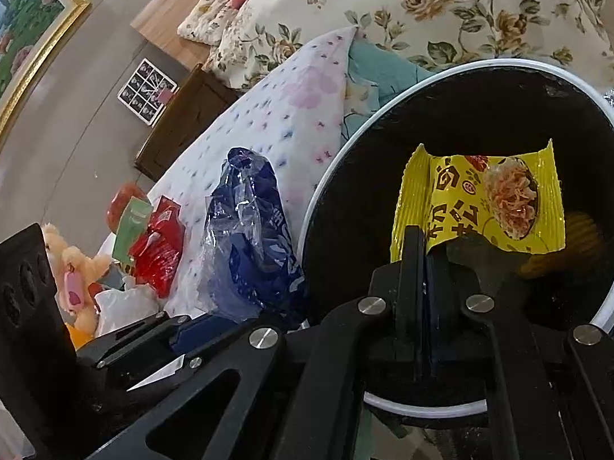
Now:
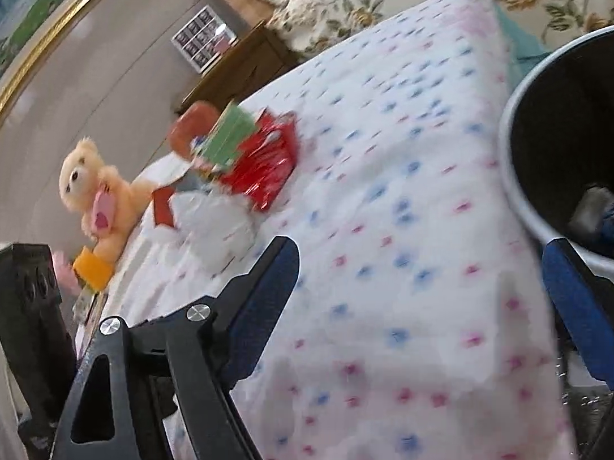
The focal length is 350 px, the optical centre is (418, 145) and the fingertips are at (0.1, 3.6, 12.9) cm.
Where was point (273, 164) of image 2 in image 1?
[163, 256]
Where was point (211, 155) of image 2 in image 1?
[117, 255]
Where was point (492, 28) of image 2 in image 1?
[334, 86]
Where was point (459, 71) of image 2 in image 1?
[277, 160]
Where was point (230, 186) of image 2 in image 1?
[138, 279]
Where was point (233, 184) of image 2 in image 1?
[140, 276]
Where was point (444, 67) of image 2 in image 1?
[269, 154]
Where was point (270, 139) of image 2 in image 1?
[152, 239]
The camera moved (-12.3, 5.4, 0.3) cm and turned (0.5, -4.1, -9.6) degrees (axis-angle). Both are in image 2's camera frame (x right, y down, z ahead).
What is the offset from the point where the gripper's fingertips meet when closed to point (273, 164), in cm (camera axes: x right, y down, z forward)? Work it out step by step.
Same point in image 1: (163, 256)
Lens distortion: too large to triangulate
Depth: about 27.9 cm
Right of the camera: about -12.3 cm
Down from the camera: about 1.6 cm
Offset = (right, down, depth) - fingertips = (-12.3, 1.6, 27.9) - (0.1, 3.6, 12.9) = (-12.4, -2.0, 15.0) cm
If I closed now, would that point be between the fingertips? no
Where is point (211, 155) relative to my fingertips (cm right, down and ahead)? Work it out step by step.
Same point in image 1: (117, 255)
Lens distortion: too large to triangulate
Depth: about 25.6 cm
Right of the camera: about -17.3 cm
Down from the camera: about 0.8 cm
Offset = (right, down, depth) - fingertips = (-17.3, 0.8, 25.6) - (0.1, 3.6, 12.9) = (-17.4, -2.8, 12.7) cm
If I closed now, would that point be between the fingertips? no
